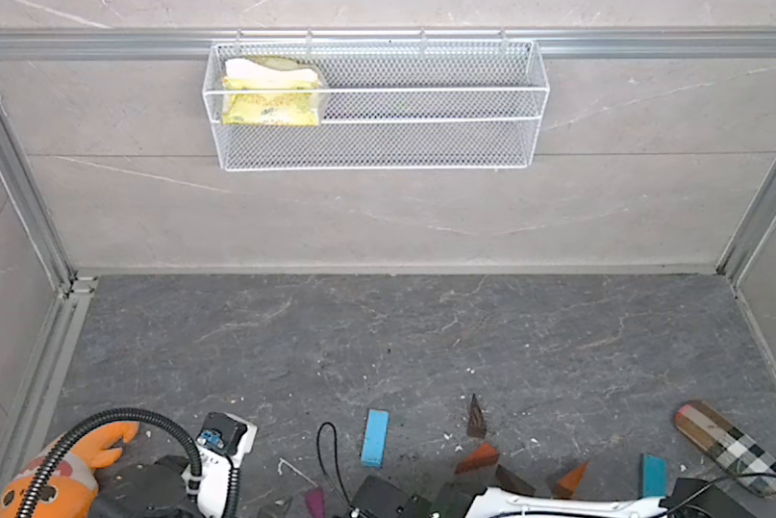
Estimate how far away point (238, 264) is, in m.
1.261
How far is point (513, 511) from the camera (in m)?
0.598
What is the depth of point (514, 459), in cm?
99.9
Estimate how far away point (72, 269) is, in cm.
125.6
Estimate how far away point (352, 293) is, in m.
1.208
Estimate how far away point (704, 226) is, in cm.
120.8
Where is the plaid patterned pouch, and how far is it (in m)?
(738, 456), 0.968 m
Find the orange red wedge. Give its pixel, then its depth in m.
(487, 455), 0.971 m
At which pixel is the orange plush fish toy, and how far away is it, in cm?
(73, 484), 88.4 cm
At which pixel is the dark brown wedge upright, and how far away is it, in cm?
(477, 427), 100.4 cm
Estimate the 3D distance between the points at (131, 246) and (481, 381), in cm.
64.8
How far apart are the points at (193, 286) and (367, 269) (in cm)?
30.7
